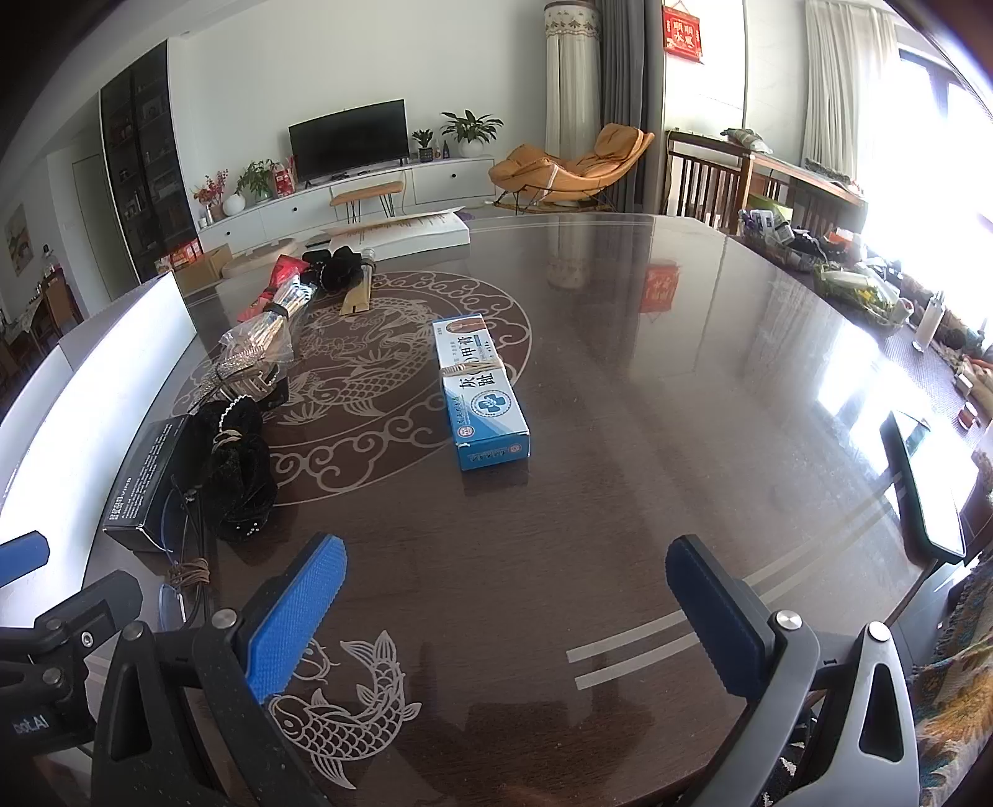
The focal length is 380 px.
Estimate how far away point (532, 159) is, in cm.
193.3
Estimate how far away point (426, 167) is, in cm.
228.7
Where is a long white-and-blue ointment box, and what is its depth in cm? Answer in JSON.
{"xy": [491, 432], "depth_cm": 20.7}
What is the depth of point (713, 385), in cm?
27.0
